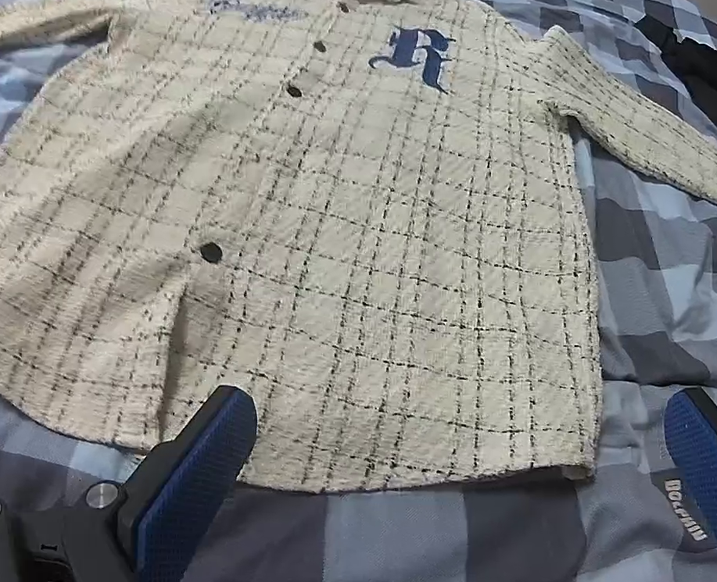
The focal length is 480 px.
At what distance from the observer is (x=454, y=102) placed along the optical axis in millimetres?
444

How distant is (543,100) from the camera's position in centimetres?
43.6

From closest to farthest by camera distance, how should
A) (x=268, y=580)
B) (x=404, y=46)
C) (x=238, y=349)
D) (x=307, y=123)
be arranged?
(x=268, y=580) < (x=238, y=349) < (x=307, y=123) < (x=404, y=46)

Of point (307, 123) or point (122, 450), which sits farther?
point (307, 123)

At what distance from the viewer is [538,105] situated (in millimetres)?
440

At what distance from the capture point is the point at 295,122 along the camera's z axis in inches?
15.19

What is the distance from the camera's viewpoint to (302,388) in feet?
0.89

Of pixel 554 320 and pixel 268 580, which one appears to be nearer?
pixel 268 580

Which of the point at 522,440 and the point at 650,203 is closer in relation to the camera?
the point at 522,440

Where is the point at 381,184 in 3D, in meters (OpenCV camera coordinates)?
(0.016, -0.081, 0.364)

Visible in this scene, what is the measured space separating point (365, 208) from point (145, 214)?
0.16m

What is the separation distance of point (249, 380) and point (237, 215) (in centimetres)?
12.1

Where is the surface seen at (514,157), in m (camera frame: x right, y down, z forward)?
(0.134, -0.117, 0.393)

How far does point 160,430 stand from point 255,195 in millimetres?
177

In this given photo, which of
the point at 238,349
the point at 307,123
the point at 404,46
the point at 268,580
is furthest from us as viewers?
the point at 404,46

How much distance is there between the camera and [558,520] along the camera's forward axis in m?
0.24

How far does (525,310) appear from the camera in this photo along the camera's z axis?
315 millimetres

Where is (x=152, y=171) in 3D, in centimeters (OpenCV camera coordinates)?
(-16.0, -8.6, 33.7)

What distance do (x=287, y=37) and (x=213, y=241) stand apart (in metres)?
0.29

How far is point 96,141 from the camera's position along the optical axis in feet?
1.16

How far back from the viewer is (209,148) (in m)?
0.36

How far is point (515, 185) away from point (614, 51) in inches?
17.85

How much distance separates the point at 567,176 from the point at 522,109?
10.4 cm
